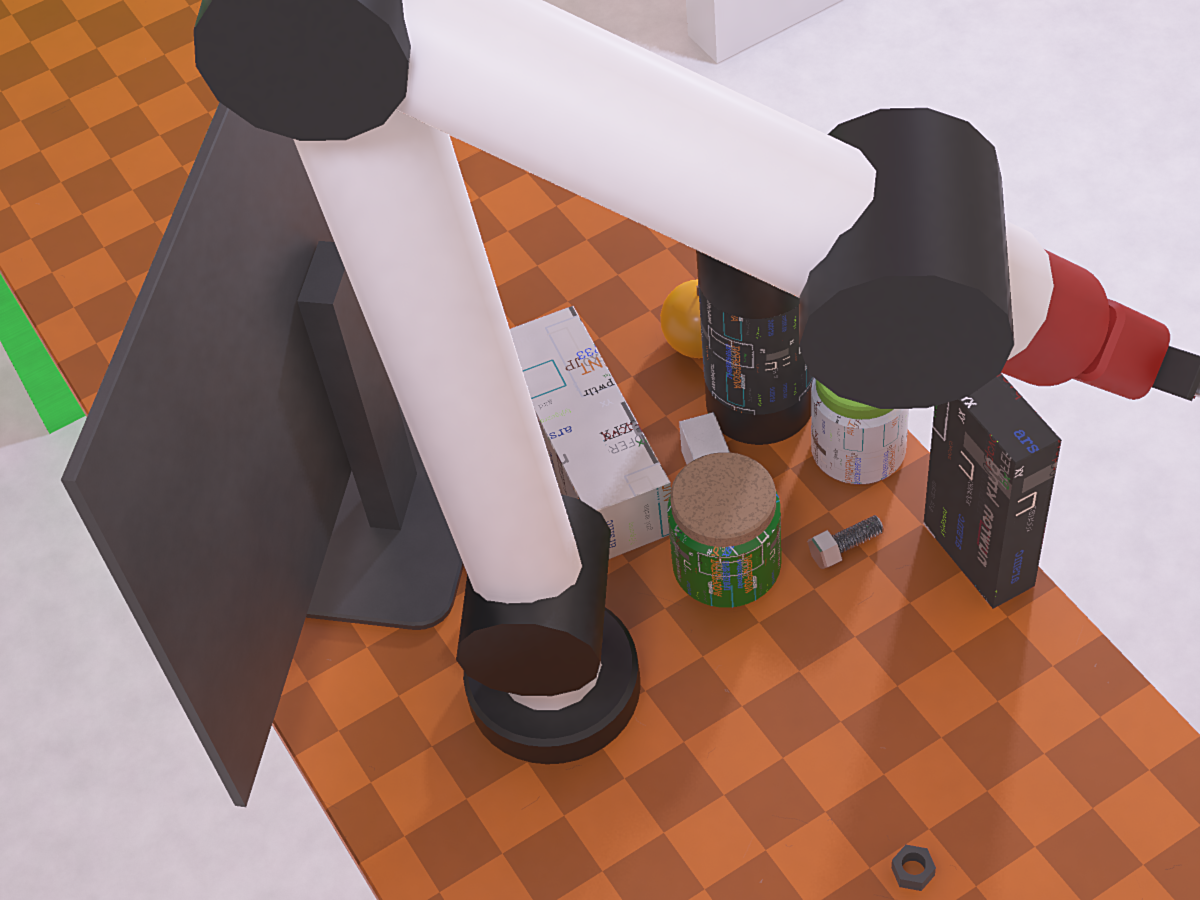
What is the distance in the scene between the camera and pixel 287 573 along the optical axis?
1313 mm

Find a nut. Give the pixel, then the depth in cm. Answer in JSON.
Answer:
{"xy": [916, 856], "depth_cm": 129.4}

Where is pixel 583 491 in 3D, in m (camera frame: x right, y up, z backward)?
(-0.012, -0.031, -1.423)

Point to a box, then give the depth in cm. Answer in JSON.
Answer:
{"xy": [592, 430], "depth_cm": 145.7}

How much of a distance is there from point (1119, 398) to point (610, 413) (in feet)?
4.47

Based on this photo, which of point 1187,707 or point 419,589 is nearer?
point 419,589

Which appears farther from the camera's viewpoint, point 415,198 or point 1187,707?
point 1187,707

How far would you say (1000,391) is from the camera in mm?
1302

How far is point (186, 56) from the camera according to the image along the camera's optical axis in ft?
6.09

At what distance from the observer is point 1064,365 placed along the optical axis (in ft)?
3.15

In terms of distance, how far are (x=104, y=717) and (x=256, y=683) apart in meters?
1.27

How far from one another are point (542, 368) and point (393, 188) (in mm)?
566

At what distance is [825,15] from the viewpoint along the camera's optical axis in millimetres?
3143

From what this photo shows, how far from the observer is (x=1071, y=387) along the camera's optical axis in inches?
104.17

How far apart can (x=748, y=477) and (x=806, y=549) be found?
10.5cm

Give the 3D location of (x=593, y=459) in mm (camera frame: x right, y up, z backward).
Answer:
(-5, -7, -1440)

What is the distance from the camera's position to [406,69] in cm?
84.9

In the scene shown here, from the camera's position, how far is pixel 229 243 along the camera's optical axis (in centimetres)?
115.1

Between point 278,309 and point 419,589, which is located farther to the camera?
point 419,589
